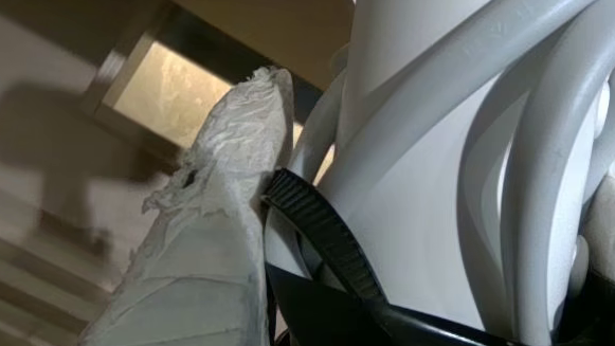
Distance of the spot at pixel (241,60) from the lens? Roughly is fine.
871 mm
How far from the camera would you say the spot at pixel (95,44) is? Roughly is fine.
791 mm
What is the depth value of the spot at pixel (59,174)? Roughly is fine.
778 mm
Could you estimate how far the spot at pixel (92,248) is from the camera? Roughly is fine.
787 mm
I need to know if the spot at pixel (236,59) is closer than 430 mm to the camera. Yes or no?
no
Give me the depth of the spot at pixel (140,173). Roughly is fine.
800 mm
